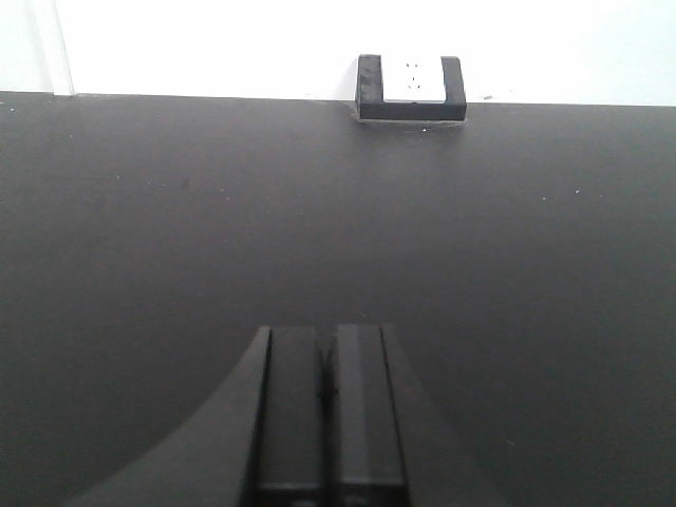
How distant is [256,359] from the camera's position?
10.3 centimetres

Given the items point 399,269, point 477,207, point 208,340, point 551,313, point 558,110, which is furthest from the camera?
point 558,110

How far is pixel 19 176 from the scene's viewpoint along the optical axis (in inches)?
21.32

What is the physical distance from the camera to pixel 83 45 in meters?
0.75

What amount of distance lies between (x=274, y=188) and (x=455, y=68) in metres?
0.38

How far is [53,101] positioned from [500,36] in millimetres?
646

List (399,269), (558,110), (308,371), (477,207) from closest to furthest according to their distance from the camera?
(308,371) < (399,269) < (477,207) < (558,110)

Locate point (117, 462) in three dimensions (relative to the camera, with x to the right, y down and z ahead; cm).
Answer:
(-10.3, 11.6, 26.1)

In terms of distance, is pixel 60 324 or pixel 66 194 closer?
pixel 60 324

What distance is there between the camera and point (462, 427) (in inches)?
11.16

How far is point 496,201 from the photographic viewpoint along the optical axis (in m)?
0.52

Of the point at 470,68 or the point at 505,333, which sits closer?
the point at 505,333

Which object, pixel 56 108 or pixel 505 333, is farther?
pixel 56 108

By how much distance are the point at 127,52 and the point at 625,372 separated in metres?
0.73

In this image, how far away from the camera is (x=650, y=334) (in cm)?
35.2

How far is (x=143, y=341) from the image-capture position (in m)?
0.34

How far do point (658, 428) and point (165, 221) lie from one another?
0.39 m

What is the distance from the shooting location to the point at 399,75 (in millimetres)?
734

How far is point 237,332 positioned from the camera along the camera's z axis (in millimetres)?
345

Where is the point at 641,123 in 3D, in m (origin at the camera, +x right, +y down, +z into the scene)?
(0.439, -0.149, 0.728)

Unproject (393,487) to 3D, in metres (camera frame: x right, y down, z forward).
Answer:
(0.009, 0.035, 0.072)

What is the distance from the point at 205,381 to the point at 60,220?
0.25m

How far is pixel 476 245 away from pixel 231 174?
10.46 inches
